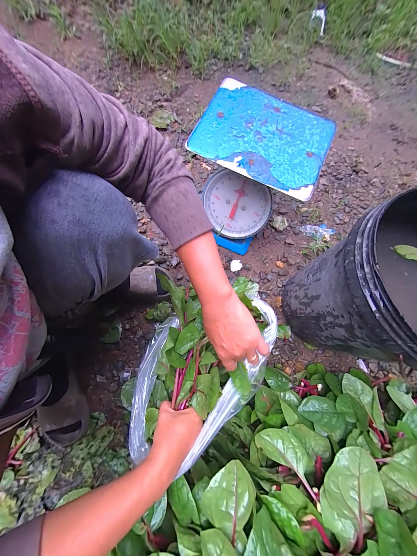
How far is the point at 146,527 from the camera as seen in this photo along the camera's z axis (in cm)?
29.2

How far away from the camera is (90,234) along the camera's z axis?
0.621ft

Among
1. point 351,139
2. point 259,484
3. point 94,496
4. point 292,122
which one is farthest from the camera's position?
point 351,139

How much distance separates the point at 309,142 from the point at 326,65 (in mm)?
885

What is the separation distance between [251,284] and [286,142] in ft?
1.287

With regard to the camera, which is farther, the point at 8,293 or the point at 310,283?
the point at 310,283

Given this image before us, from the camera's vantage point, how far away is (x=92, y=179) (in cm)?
19.6

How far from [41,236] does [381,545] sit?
0.638m

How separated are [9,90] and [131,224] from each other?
0.132 metres

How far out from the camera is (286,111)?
44.3cm

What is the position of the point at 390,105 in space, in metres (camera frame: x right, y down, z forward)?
(0.820, -0.778, 0.836)

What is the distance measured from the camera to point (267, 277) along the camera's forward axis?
0.634 metres

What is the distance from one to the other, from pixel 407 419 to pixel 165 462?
21.35 inches

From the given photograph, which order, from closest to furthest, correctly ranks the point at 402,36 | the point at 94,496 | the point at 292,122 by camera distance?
the point at 94,496, the point at 292,122, the point at 402,36

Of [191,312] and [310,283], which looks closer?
[191,312]

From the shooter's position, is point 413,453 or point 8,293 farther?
point 413,453

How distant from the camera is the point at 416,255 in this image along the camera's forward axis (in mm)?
376

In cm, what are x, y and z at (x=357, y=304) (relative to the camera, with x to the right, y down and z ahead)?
(23.2, 4.1, 28.8)

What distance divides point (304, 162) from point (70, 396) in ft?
2.696

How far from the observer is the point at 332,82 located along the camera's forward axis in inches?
33.28

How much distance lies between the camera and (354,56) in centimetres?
88.0

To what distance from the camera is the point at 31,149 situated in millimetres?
141

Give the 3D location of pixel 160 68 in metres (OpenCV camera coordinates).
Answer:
(-0.243, -1.062, 0.939)
